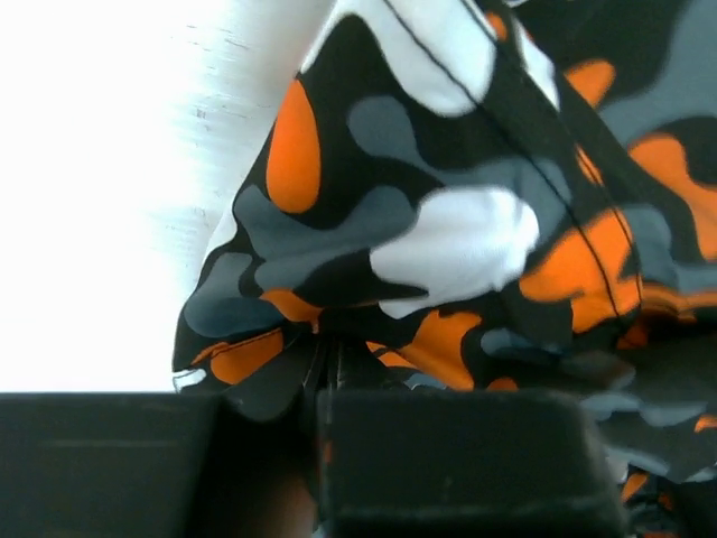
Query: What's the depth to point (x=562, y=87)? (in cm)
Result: Somewhere near 10.3 centimeters.
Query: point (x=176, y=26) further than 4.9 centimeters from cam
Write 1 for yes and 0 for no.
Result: 1
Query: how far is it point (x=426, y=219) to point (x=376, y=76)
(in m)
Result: Around 0.034 meters, point to point.
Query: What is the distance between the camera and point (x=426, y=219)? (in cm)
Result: Somewhere near 10.8 centimeters.
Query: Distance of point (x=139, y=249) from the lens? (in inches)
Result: About 5.3 inches.
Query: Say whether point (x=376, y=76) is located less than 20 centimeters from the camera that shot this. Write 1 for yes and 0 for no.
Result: 1
